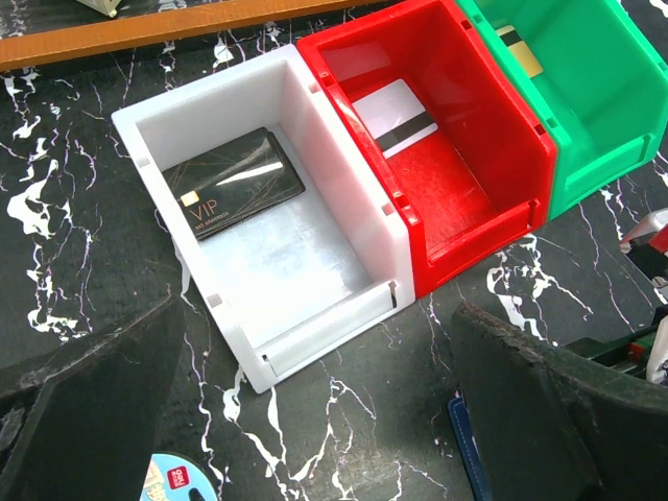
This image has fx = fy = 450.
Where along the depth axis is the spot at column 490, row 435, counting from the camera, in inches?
4.6 in.

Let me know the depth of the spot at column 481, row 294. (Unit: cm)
34.8 cm.

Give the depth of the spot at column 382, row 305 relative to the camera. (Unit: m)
0.292 m.

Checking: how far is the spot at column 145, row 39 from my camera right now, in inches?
13.0 in.

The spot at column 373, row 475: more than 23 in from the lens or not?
No.

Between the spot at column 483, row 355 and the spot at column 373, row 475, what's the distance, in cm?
22.0 cm.

